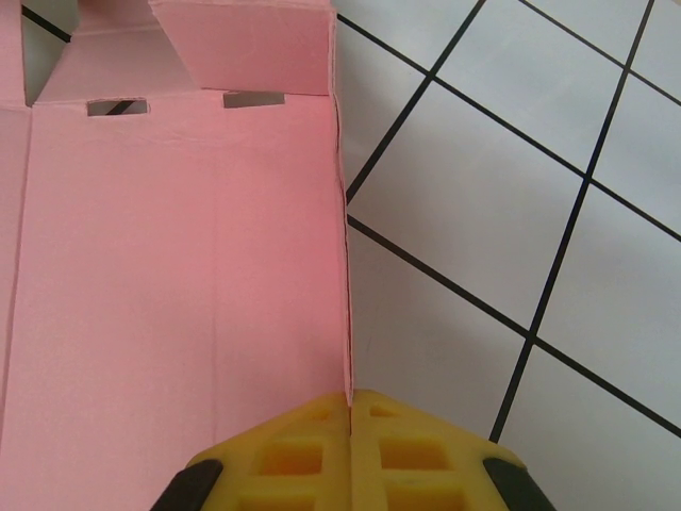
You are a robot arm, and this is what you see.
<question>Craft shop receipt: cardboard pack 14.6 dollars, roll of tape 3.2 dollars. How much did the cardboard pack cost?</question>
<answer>14.6 dollars</answer>
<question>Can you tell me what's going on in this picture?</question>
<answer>A gripper is at the edge of an opened-out cardboard box, on a tiled surface with dark lines between the tiles.</answer>
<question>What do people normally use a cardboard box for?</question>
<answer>It is normally used to hold, store or ship things.</answer>
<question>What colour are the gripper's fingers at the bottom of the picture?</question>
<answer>The gripper's fingers are yellow.</answer>
<question>Distance, the spot at <505, 155> to the paper box near <181, 265>? [cm] Roughly is fine. Number only.</question>
<answer>17</answer>
<question>How much farther from the viewer is the spot at <535, 29> than the spot at <385, 265>? [cm] Roughly is fine. Number only.</question>
<answer>8</answer>
<question>The paper box near <181, 265> closer than 31 centimetres to the lens?</question>
<answer>Yes.</answer>
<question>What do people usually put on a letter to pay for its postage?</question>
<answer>A stamp</answer>
